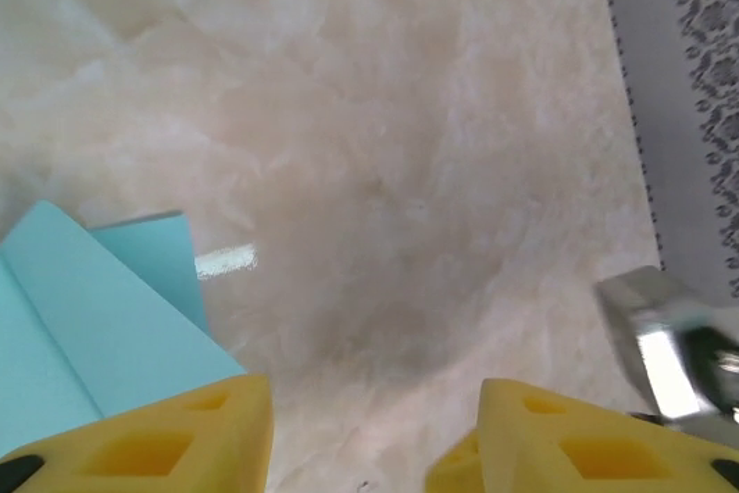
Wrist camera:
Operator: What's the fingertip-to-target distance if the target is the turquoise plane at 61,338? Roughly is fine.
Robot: From the end effector fingertips to the turquoise plane at 61,338 it is 0.14m.
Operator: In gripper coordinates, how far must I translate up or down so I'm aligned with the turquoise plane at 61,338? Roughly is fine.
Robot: The TCP, moving up or down in the tool frame to center on the turquoise plane at 61,338, needs to go 0.05m down.
